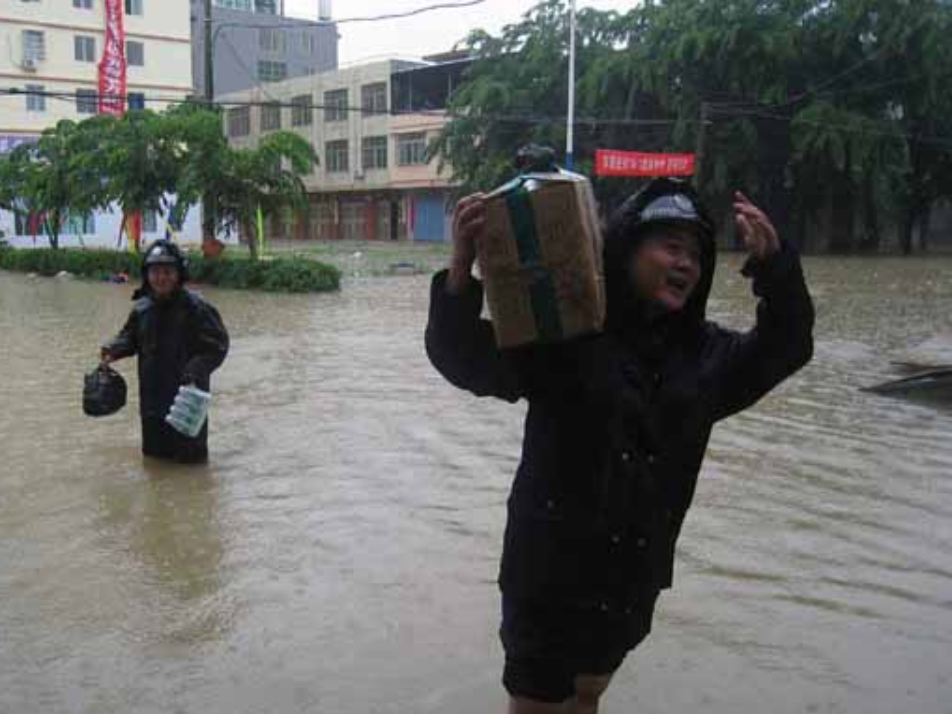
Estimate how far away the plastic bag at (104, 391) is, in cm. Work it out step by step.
Opposite edges: (104, 365), (104, 416)
Physical size ~ 31.4 cm
Size in the image = 416 - 365 = 51 px
Focal length ~ 1070 px
Distance = focal length * physical size / size in the image = 1070 * 31.4 / 51 = 658.8 cm
